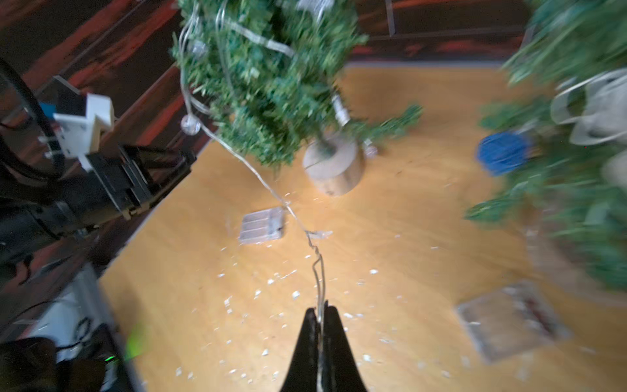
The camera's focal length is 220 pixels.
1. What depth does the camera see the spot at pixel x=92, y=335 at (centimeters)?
41.7 centimeters from the camera.
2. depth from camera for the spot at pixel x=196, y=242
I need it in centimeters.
It's 45.3 centimeters away.
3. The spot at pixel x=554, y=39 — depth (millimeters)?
The depth is 132 millimeters.
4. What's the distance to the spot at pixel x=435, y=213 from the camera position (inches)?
12.0 inches.
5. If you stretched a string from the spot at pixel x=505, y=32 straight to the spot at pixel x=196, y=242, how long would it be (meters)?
Around 0.667 meters.
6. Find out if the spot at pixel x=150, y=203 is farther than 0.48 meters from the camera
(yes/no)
No
